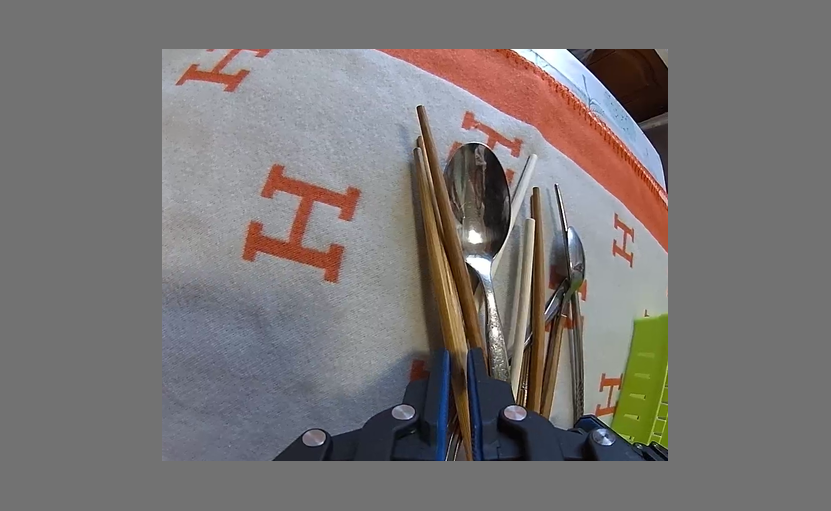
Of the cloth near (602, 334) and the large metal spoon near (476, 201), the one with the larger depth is the cloth.
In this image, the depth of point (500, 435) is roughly 6.6 cm.
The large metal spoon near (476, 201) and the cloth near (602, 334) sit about 15.9 cm from each other.
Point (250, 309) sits 10.5 cm from the camera.
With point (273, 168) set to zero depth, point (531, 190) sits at 5.8 cm.
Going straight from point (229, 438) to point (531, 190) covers 22.0 cm.
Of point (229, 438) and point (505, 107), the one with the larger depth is point (505, 107).
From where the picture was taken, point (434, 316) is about 13.6 cm away.
